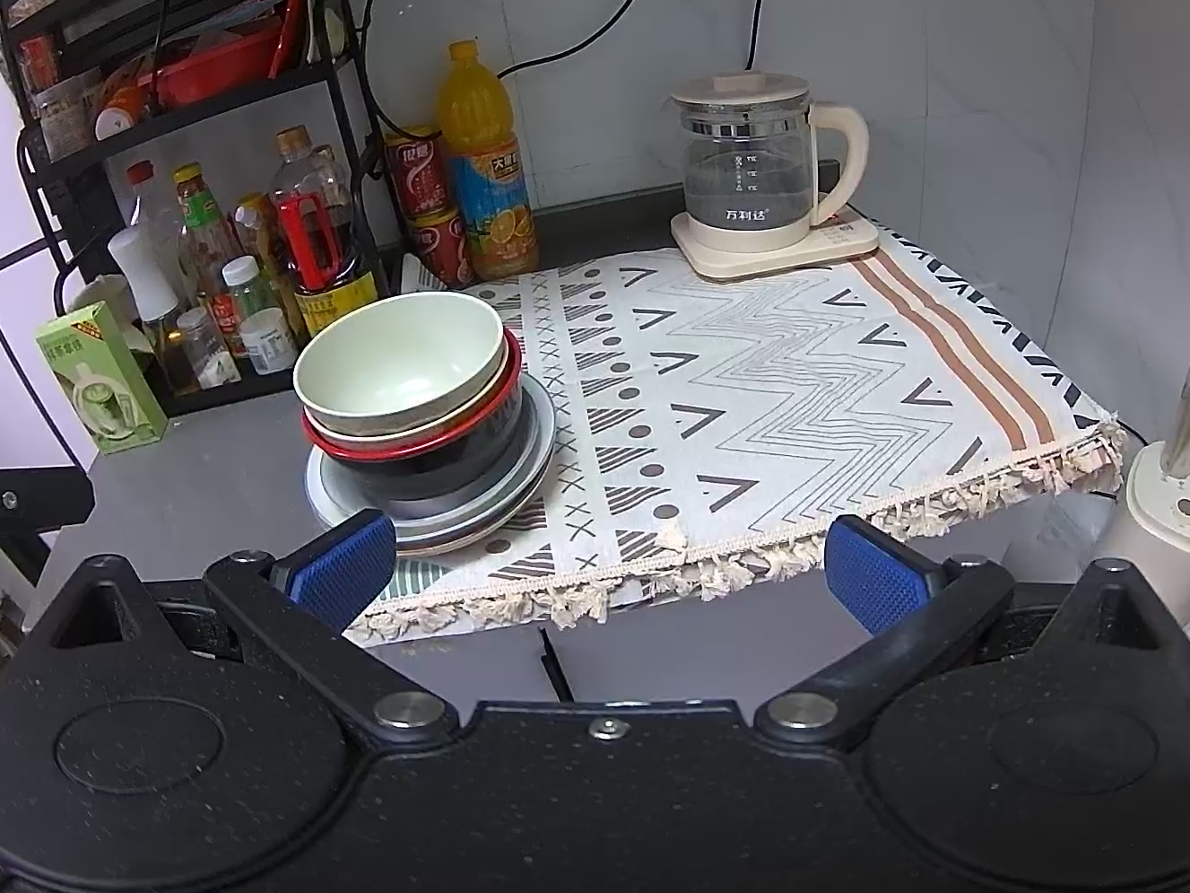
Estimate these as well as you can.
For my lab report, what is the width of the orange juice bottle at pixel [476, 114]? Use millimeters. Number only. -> 76
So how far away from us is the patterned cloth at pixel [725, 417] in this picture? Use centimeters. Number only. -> 51.9
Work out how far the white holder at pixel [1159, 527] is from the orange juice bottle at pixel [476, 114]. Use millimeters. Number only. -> 941
